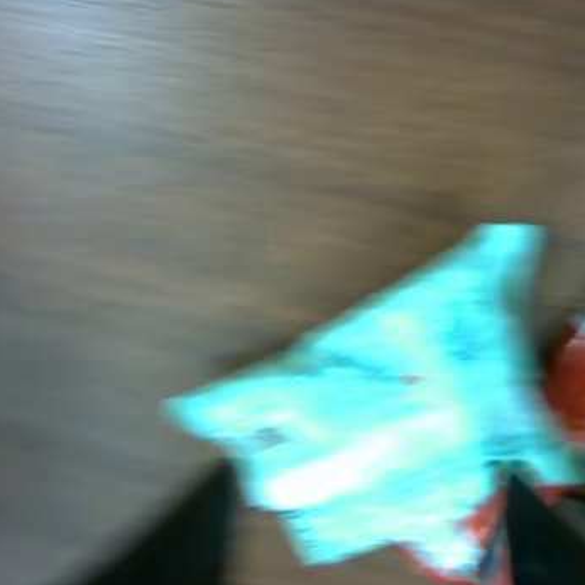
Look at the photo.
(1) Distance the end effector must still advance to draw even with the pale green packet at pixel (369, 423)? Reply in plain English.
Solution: Only counting the approach direction, the pale green packet at pixel (369, 423) is forward of the fingertip plane by 6.5 cm.
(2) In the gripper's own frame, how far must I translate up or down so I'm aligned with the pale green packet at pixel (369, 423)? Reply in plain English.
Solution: For the arm to point straight at the pale green packet at pixel (369, 423), its up/down shift in the gripper's frame is 3.8 cm down.
